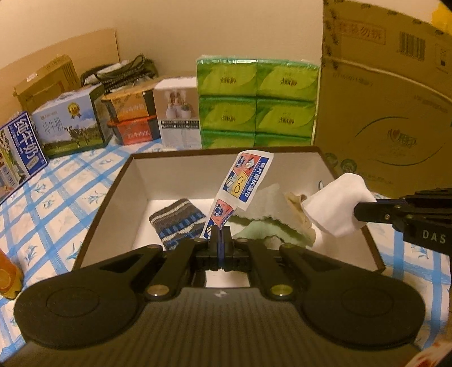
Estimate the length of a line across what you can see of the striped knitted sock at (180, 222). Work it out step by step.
Real size: about 8.8 cm
Edge pixels: (158, 235), (202, 211)
Apparent size = sqrt((202 - 158)^2 + (235 - 211)^2) = 50 px
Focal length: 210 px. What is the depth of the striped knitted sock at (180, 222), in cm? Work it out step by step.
Distance from the camera = focal length * real size / apparent size = 210 * 8.8 / 50 = 37.0 cm
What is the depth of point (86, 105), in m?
0.54
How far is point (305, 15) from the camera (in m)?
0.64
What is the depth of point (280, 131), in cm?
45.6
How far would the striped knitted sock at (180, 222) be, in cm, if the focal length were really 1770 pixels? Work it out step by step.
Distance from the camera = focal length * real size / apparent size = 1770 * 8.8 / 50 = 311.5 cm
